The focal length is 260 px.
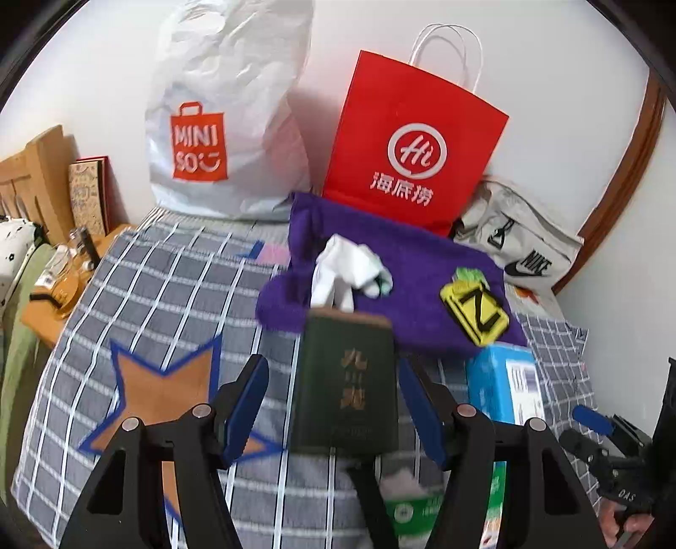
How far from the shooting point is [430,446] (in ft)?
0.234

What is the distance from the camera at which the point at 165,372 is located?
0.661ft

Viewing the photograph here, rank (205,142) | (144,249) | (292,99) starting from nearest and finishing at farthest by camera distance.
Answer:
(205,142), (144,249), (292,99)

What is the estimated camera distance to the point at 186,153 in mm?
244

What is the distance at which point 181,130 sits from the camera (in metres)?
0.220

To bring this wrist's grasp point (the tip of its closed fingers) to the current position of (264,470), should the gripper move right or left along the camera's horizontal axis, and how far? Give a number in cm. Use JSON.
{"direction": "left", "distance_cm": 5.8}

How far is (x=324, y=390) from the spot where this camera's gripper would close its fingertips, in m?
0.058

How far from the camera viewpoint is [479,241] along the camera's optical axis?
413mm

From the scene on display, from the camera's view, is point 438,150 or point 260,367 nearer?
point 260,367

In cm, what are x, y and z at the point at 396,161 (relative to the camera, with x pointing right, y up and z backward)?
(8.8, 18.6, -32.7)

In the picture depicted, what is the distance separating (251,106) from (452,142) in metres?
0.264

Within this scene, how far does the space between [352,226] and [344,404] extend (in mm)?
281

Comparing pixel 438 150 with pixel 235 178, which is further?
pixel 438 150

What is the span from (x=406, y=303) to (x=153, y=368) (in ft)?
0.994

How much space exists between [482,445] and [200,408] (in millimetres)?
88

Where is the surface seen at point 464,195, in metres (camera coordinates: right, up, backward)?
(0.206, 0.154, -0.353)

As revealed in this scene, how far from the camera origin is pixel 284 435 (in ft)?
0.655

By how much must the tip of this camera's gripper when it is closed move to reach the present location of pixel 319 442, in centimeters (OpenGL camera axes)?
(-0.9, -6.4, -2.2)

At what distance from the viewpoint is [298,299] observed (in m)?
0.257

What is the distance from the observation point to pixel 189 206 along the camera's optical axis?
32.6 centimetres

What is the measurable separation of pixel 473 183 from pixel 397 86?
18.8 centimetres

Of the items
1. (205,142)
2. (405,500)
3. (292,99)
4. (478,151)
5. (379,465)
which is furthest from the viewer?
(292,99)

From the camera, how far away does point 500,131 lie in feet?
0.863

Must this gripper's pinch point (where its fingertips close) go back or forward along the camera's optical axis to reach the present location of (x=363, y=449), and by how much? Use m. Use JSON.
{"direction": "forward", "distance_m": 0.024}

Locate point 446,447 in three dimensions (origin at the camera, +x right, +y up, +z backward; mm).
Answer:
(34, -46, -62)

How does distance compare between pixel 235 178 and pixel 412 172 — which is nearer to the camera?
pixel 235 178

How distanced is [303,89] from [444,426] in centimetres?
47.6
